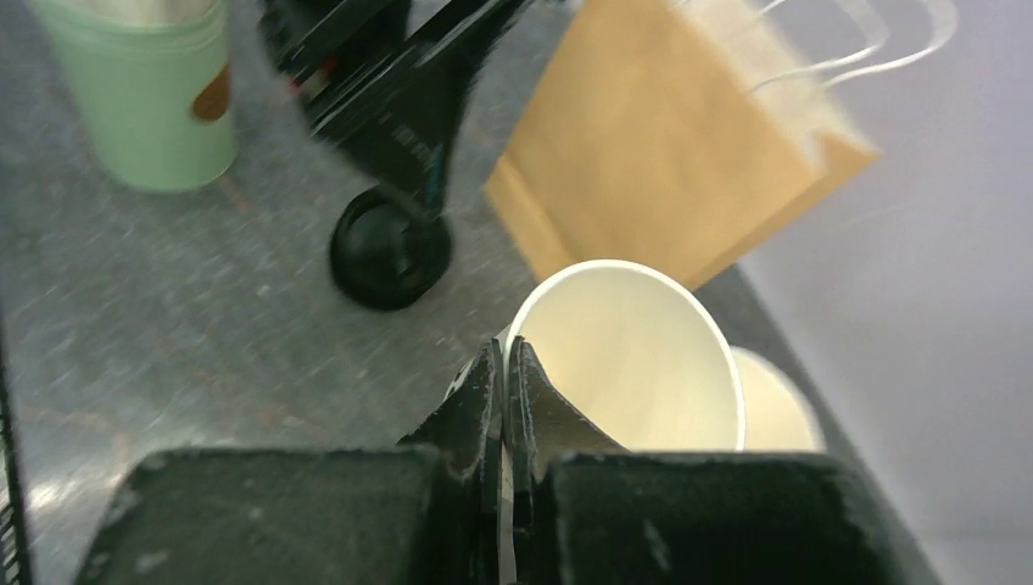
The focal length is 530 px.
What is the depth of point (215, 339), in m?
0.396
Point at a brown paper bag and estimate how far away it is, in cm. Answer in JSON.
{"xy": [665, 163], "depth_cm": 38.0}
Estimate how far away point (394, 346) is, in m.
0.447
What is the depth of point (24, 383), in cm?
34.0
